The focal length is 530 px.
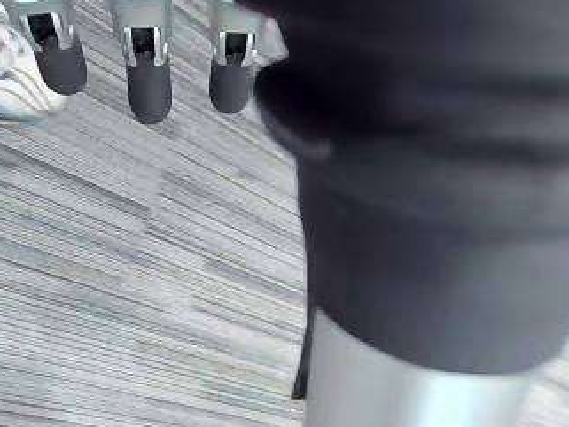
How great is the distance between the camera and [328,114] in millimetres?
82

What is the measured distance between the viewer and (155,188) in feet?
2.146

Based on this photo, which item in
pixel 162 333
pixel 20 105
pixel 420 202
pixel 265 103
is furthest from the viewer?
pixel 162 333

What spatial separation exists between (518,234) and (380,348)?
0.088 feet

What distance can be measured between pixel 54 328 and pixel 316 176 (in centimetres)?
57.8

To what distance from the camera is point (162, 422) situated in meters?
0.685

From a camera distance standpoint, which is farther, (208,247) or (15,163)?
(208,247)

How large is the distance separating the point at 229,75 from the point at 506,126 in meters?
0.143

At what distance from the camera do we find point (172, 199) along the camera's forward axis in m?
0.672

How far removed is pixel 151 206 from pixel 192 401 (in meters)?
0.265

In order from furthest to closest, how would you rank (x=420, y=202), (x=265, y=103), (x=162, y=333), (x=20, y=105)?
(x=162, y=333)
(x=20, y=105)
(x=265, y=103)
(x=420, y=202)

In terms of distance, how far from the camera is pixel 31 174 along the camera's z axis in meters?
0.549

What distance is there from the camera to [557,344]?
0.303 ft

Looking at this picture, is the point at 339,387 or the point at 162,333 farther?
the point at 162,333

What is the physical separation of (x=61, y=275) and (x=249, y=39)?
1.590 feet

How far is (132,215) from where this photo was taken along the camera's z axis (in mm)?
636

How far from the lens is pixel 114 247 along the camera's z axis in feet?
2.046

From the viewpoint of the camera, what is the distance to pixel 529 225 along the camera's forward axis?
73 mm

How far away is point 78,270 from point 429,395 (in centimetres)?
57.0

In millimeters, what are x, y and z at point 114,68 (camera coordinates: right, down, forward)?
(-199, -170, 604)

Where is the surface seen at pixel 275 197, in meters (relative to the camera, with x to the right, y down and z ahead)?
(-0.015, -0.022, 0.783)

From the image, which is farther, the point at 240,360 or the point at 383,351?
the point at 240,360

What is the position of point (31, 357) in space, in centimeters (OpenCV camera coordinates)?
(-27.7, 15.8, 56.6)
